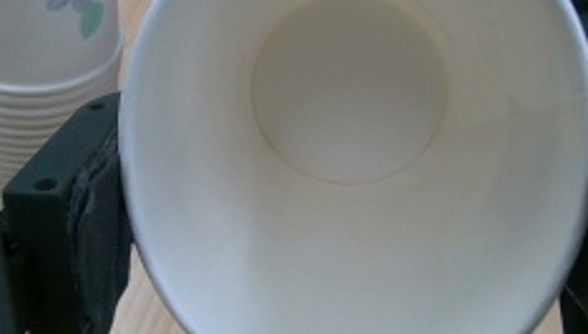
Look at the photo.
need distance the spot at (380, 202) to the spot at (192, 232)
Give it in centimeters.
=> 4.5
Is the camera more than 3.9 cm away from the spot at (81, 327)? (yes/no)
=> yes
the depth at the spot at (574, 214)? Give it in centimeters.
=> 8.4
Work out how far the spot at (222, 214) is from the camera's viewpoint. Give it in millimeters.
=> 99
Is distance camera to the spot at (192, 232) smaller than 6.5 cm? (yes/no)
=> no
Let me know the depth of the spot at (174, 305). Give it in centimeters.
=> 8.4
